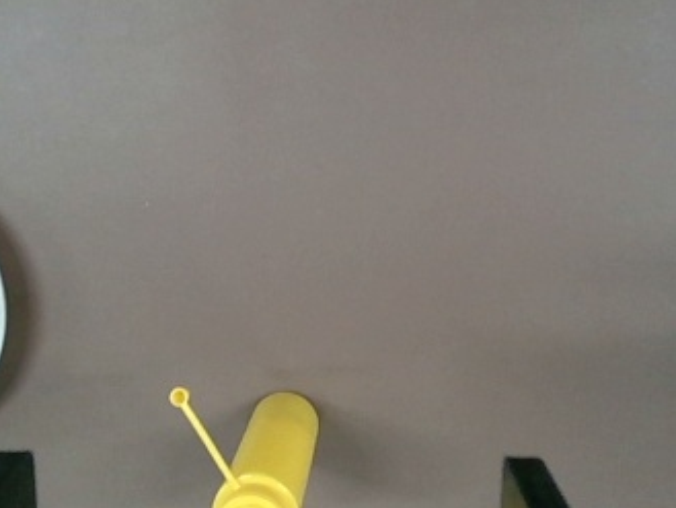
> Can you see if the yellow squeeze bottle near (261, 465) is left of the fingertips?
yes
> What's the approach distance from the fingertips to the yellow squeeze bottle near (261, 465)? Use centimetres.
Roughly 26.3 cm.
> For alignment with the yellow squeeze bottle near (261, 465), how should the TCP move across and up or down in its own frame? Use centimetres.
Left: 2.3 cm, down: 12.7 cm.
